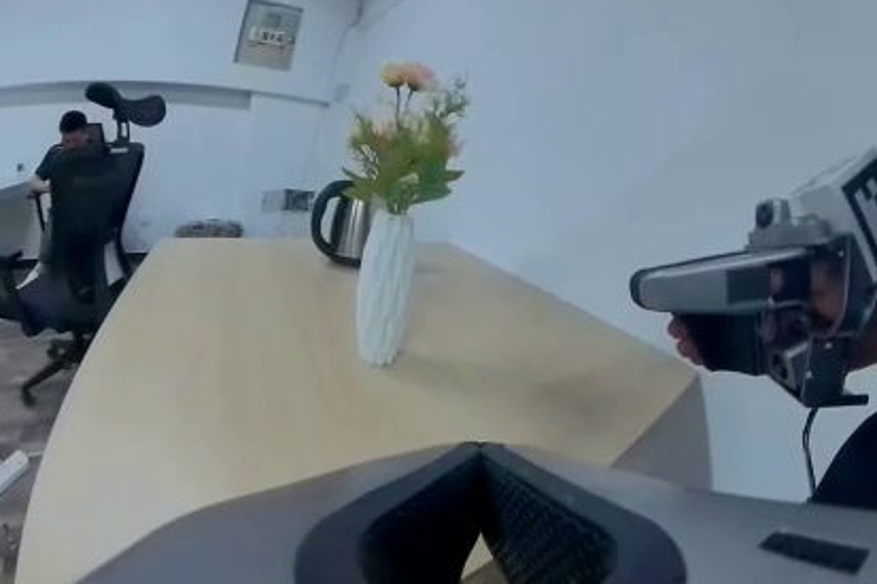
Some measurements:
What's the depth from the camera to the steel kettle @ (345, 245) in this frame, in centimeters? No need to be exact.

~77 centimeters.

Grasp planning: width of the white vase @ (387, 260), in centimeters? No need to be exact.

~7 centimeters.

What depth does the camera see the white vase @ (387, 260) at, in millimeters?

~372 millimeters.

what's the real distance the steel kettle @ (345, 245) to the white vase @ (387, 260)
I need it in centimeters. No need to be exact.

~46 centimeters.

